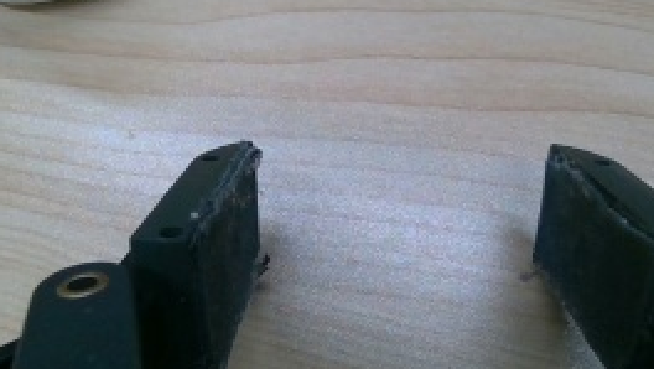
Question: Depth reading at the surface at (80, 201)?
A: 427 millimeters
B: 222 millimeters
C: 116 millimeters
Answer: C

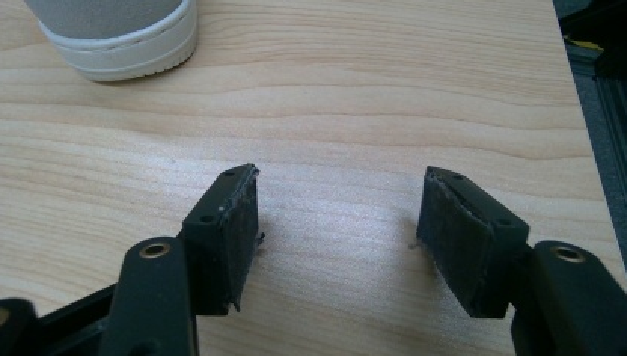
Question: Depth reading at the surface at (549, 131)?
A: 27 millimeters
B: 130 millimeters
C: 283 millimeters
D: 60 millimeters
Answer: B

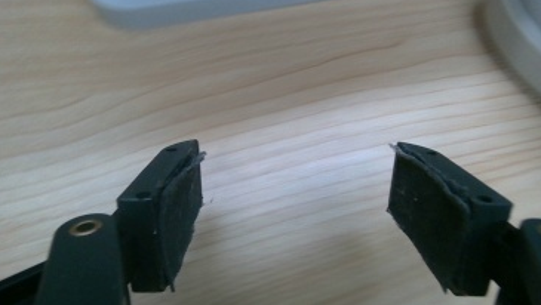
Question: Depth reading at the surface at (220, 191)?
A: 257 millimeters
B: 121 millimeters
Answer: B

